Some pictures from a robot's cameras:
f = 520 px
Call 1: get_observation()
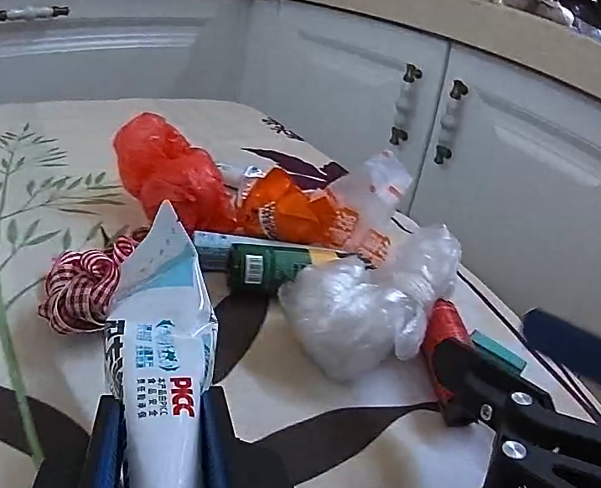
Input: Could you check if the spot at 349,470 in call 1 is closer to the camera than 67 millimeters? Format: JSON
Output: {"result": false}
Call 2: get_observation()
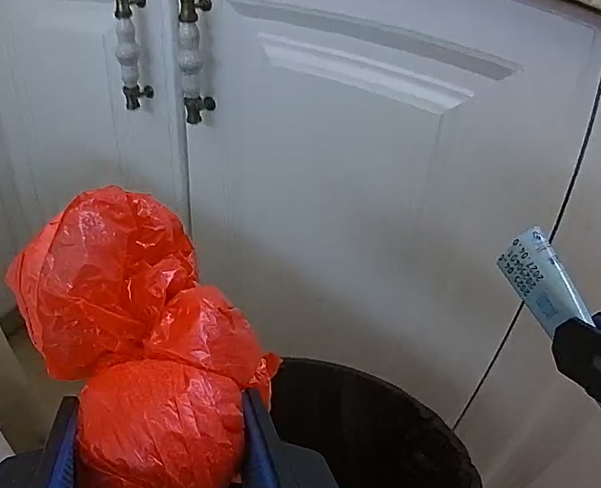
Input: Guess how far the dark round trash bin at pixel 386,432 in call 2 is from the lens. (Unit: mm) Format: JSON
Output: {"result_mm": 387}
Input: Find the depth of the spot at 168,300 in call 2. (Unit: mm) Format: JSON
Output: {"result_mm": 118}
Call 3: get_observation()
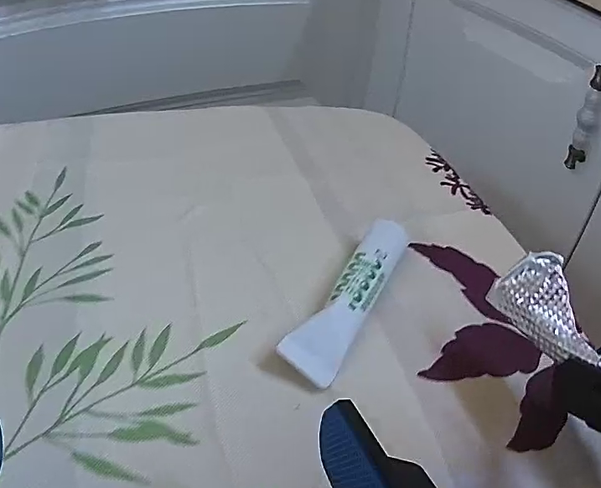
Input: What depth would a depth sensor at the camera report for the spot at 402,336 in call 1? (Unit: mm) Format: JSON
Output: {"result_mm": 185}
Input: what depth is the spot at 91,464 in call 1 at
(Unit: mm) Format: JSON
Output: {"result_mm": 81}
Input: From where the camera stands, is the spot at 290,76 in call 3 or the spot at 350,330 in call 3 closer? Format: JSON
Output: {"result": "spot at 350,330 in call 3"}
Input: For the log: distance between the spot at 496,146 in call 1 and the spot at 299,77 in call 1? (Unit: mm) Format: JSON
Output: {"result_mm": 364}
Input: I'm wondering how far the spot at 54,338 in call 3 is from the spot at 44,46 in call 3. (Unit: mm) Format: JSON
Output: {"result_mm": 430}
